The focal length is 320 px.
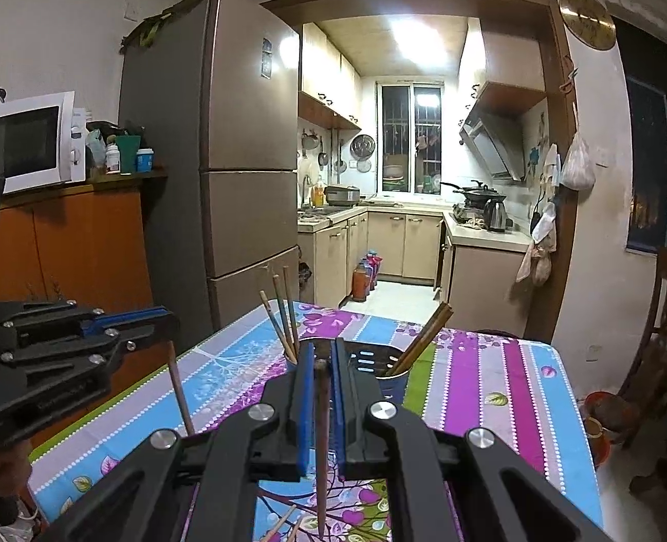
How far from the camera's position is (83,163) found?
704 millimetres

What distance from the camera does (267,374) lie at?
1.844 ft

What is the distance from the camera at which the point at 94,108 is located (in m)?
0.913

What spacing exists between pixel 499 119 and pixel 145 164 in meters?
2.246

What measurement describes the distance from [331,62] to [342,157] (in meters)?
1.348

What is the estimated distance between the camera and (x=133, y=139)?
838mm

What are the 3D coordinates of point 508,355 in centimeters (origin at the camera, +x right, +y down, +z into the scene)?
(39.0, 18.6, 60.5)

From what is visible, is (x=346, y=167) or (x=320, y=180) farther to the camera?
(x=346, y=167)

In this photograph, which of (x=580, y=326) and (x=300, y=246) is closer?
(x=580, y=326)

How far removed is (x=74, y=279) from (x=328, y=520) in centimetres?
91.3

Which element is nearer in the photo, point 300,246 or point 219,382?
point 219,382

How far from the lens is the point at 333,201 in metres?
3.156

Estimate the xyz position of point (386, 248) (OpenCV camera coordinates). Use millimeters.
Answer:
(558, -232, 3279)

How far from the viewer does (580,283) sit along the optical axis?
1.194 meters

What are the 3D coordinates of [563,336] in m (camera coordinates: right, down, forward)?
(1.195, 0.333, 1.285)

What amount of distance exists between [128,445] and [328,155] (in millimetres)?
3490

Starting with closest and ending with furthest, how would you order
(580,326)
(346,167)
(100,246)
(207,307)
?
(100,246) < (207,307) < (580,326) < (346,167)

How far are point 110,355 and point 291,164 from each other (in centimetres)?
133.1

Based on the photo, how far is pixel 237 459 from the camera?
0.196 ft

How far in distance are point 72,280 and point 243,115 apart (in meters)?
0.792

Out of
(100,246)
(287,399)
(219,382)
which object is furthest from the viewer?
(100,246)

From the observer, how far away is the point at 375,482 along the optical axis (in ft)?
1.095

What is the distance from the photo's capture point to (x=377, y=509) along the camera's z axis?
0.958 ft
